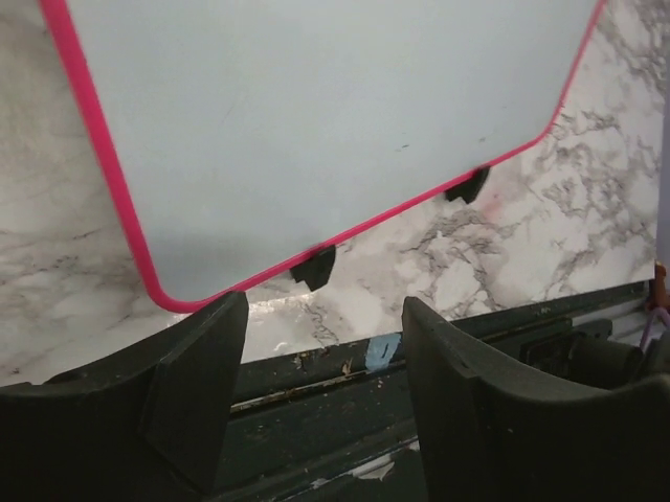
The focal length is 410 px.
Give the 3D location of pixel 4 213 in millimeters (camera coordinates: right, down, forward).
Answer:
(-140, -18, 171)

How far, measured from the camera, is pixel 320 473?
274 millimetres

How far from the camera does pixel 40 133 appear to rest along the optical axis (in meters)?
0.176

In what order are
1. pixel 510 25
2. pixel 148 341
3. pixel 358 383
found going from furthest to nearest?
pixel 358 383 > pixel 510 25 > pixel 148 341

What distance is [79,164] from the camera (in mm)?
185

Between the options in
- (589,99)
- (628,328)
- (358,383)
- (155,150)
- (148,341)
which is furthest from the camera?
(628,328)

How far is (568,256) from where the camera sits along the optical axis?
45.8cm

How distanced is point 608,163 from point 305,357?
0.464 meters

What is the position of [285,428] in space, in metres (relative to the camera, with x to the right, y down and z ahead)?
(-0.033, 0.108, 0.256)

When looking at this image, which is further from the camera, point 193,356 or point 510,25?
point 510,25

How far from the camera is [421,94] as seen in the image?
0.222 m

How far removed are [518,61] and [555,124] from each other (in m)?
0.194

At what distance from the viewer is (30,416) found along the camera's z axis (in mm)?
48

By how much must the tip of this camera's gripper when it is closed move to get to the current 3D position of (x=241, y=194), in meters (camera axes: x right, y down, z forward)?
(-0.038, -0.047, 0.038)

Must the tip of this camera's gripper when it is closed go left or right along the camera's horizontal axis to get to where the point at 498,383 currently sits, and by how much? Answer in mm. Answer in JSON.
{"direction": "right", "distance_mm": 35}

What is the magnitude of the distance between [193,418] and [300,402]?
6.82 inches

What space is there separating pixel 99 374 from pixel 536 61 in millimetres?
313

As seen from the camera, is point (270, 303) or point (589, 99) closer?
point (270, 303)

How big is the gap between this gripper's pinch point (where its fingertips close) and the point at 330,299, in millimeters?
122

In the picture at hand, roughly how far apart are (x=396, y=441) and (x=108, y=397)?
0.291m

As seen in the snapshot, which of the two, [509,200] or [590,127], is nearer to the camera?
[509,200]

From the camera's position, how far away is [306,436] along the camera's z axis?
0.873 ft

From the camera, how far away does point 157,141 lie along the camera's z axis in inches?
5.93

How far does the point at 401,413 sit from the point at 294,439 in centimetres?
9.6

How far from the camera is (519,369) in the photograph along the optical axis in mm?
84

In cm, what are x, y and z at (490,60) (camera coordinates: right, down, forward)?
(9.2, -11.8, 24.4)

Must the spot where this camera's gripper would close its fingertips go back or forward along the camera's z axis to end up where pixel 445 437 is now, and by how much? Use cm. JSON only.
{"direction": "back", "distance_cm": 5.7}
